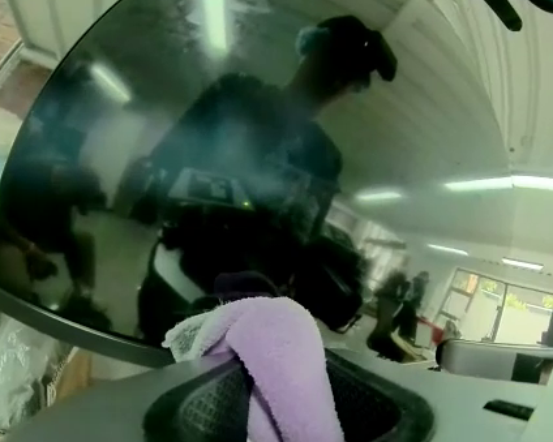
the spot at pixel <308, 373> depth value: 7.4 centimetres
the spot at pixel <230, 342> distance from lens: 8.6 centimetres
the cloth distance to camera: 7.1 centimetres
